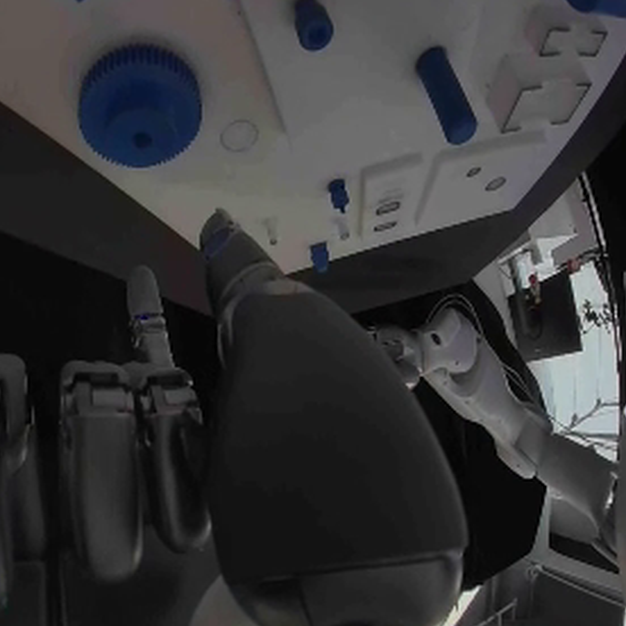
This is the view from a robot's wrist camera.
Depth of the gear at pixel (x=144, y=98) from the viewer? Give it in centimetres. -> 10.4 cm
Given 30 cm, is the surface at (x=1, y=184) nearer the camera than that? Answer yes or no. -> yes
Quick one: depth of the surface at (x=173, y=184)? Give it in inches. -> 7.4 in
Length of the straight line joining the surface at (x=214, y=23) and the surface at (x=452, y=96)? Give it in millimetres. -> 108 mm
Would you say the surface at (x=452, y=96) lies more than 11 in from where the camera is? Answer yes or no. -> no
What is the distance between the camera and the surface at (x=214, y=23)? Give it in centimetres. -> 10.4 cm
